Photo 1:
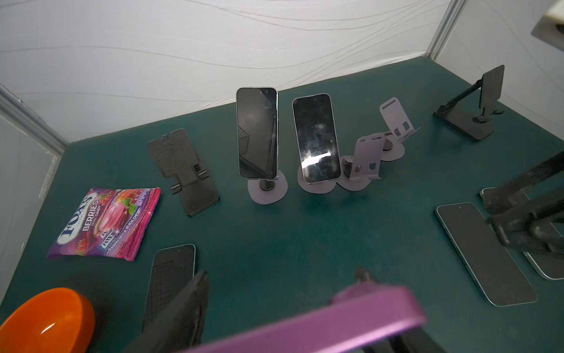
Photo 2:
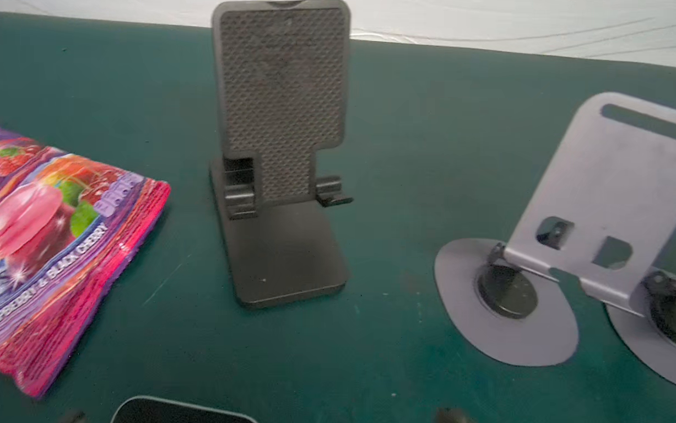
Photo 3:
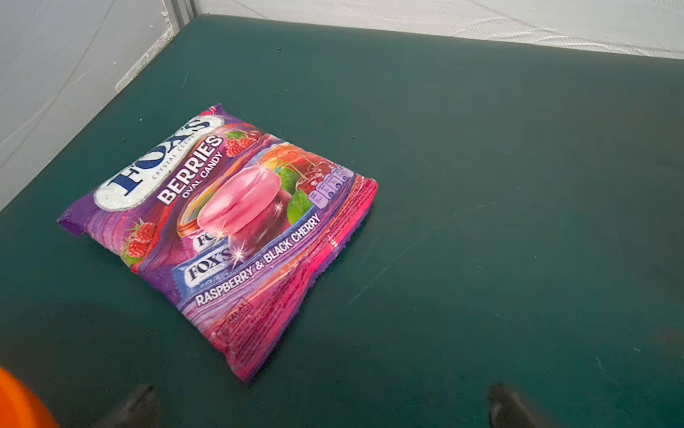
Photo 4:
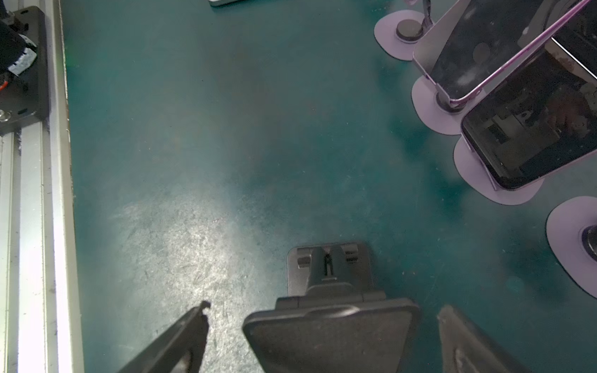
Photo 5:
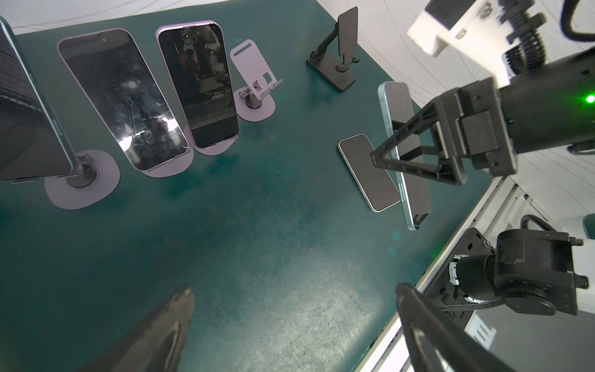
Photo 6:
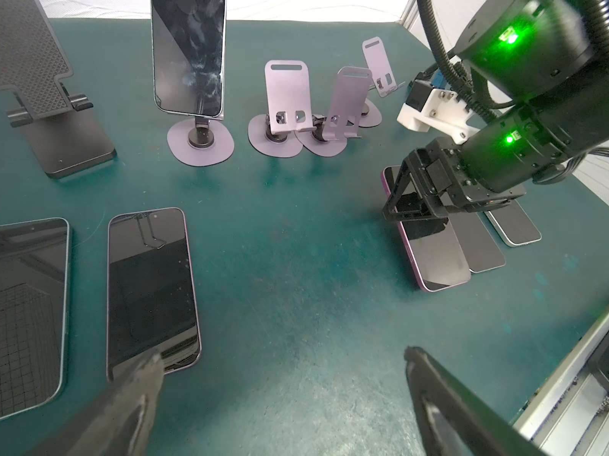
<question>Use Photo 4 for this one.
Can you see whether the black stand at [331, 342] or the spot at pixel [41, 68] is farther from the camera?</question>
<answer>Of the pair the black stand at [331, 342] and the spot at pixel [41, 68], the one farther out is the spot at pixel [41, 68].</answer>
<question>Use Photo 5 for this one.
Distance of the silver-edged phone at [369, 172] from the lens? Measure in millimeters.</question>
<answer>The range from the camera to the silver-edged phone at [369, 172] is 405 mm.</answer>
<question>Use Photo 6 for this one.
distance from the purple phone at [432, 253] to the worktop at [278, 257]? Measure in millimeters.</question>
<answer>The actual distance between the purple phone at [432, 253] and the worktop at [278, 257] is close to 187 mm.</answer>
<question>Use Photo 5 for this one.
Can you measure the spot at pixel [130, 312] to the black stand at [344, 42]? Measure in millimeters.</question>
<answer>distance from the spot at pixel [130, 312] to the black stand at [344, 42] is roughly 538 mm</answer>
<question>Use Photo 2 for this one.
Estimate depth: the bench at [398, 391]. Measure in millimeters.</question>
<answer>By my estimate, the bench at [398, 391] is 206 mm from the camera.</answer>
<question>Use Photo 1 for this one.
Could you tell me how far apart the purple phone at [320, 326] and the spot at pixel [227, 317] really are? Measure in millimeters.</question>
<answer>Taking depth into account, the purple phone at [320, 326] and the spot at pixel [227, 317] are 321 mm apart.</answer>
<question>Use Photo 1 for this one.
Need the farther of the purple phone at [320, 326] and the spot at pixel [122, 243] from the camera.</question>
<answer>Comparing the purple phone at [320, 326] with the spot at pixel [122, 243], the object at greater depth is the spot at pixel [122, 243].</answer>
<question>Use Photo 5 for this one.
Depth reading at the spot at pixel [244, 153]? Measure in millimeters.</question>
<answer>The spot at pixel [244, 153] is at a depth of 371 mm.</answer>
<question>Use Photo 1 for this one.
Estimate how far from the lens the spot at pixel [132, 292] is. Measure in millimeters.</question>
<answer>Measured from the camera, the spot at pixel [132, 292] is 320 mm away.</answer>
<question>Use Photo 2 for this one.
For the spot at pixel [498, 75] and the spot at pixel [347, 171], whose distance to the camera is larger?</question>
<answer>Looking at the spot at pixel [498, 75] and the spot at pixel [347, 171], the one further back is the spot at pixel [498, 75].</answer>
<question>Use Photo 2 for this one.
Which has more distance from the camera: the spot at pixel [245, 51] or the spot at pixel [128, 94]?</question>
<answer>Out of the spot at pixel [128, 94] and the spot at pixel [245, 51], the one further from the camera is the spot at pixel [128, 94].</answer>
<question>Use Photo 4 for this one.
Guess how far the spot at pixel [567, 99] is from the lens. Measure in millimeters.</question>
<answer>Along the camera's viewing axis, the spot at pixel [567, 99] is 132 mm out.</answer>
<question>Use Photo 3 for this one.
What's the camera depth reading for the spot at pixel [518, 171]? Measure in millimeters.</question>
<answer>In camera coordinates, the spot at pixel [518, 171] has a depth of 257 mm.</answer>
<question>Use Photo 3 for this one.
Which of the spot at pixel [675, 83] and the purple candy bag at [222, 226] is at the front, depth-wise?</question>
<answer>Of the two, the spot at pixel [675, 83] and the purple candy bag at [222, 226], the one nearest the camera is the purple candy bag at [222, 226].</answer>
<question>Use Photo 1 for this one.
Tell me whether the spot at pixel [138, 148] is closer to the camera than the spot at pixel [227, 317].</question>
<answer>No.</answer>
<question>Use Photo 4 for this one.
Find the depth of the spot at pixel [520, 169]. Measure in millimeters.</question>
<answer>The spot at pixel [520, 169] sits 161 mm from the camera.</answer>
